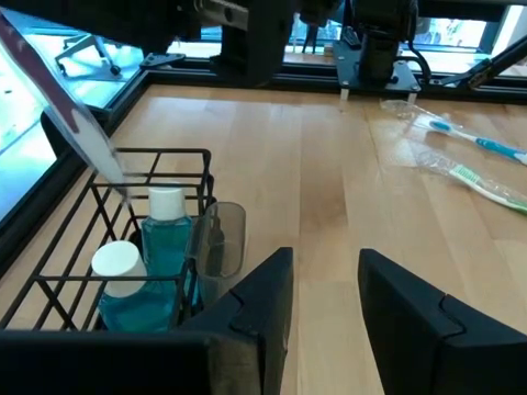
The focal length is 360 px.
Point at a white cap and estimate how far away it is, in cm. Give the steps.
Position in the image: (168, 201)
Opposite edges: (149, 204), (184, 204)
Size in the image = 184 - 149 = 35 px
Real size ~ 2.2 cm
Distance from the camera = focal length * real size / size in the image = 360 * 2.2 / 35 = 22.6 cm
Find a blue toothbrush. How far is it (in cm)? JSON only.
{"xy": [440, 126], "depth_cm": 49.0}
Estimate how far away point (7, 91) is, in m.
2.284
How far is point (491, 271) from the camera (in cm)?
31.4
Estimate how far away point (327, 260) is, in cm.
31.5
